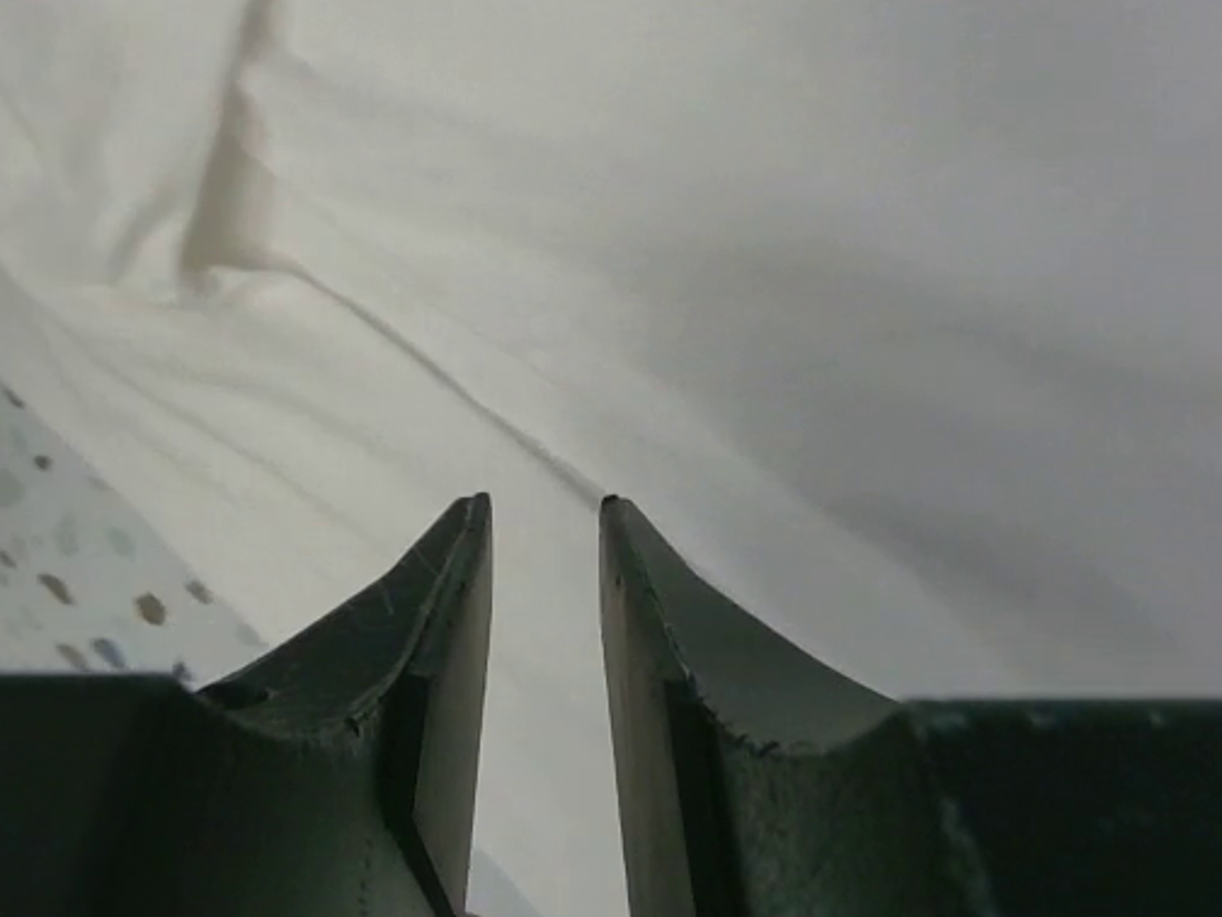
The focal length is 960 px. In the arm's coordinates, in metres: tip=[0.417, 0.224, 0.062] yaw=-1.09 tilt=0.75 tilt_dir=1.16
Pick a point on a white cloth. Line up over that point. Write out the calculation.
White cloth: pixel (764, 173)
Going straight down, the gripper lands at: (669, 427)
Gap right in the picture ~ 0.017 m
Gap up in the picture ~ 0.051 m
Picture right, in the arm's axes = (cos(yaw), sin(yaw)) = (cos(-1.09), sin(-1.09)) = (0.462, -0.887)
Picture up, in the arm's axes = (-sin(yaw), cos(yaw)) = (0.887, 0.462)
Move = gap right * picture right + gap up * picture up = 0.017 * (0.462, -0.887) + 0.051 * (0.887, 0.462) = (0.053, 0.008) m
Goal = tip + move = (0.417, 0.224) + (0.053, 0.008) = (0.470, 0.232) m
Distance to move = sqrt(0.053**2 + 0.008**2) = 0.054 m
Lined up before moving (within 0.02 m)? 0.054 >= 0.02, so no
